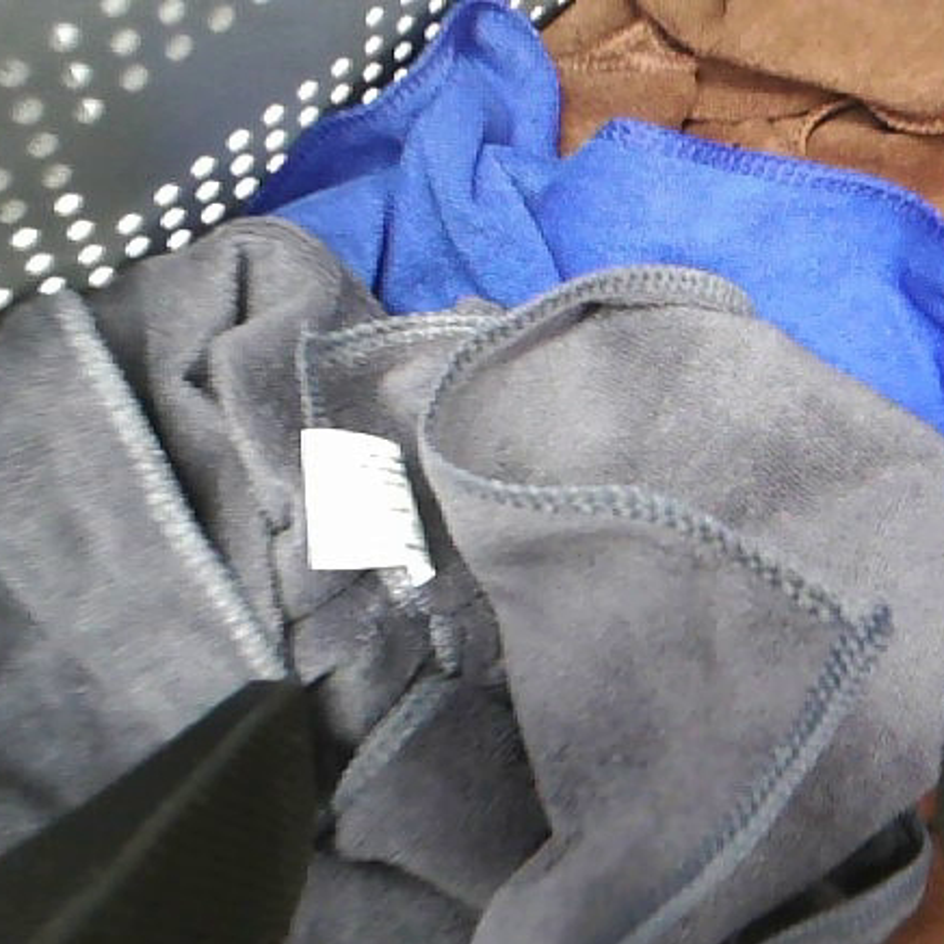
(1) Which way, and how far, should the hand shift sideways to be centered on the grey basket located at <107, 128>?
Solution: About 9 cm to the left.
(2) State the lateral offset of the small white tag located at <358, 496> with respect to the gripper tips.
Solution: Roughly 5 cm to the left for the small white tag located at <358, 496>.
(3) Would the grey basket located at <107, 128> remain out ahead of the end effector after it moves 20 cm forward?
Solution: No.
